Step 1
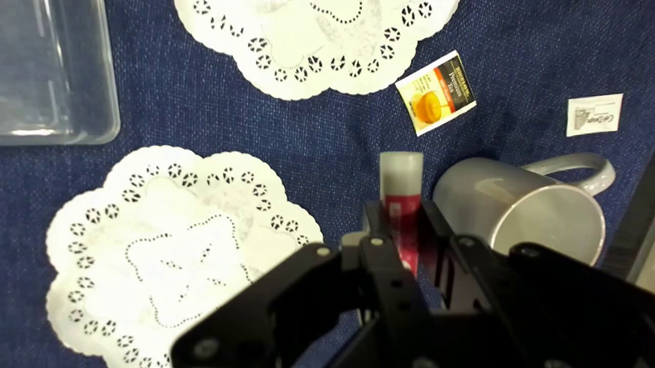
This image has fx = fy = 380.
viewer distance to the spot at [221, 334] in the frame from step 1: 3.4 inches
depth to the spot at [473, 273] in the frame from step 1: 4.1 inches
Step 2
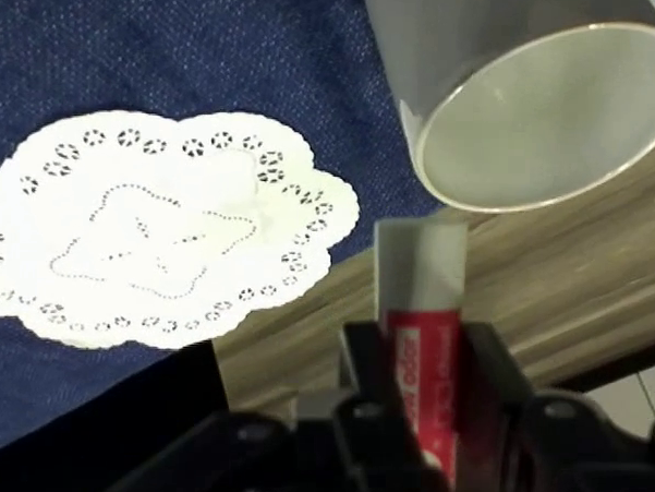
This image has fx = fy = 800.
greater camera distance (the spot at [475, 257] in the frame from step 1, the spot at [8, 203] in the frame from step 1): the spot at [8, 203] in the frame from step 1
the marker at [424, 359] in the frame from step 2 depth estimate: 6.3 inches
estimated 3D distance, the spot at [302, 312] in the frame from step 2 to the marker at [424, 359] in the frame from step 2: 82.2 inches
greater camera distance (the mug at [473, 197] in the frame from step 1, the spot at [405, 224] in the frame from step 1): the mug at [473, 197] in the frame from step 1
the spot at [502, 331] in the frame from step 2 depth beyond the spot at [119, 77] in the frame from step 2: 88.9 inches
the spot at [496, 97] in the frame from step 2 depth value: 11.4 inches
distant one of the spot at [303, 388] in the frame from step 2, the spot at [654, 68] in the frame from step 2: the spot at [303, 388] in the frame from step 2
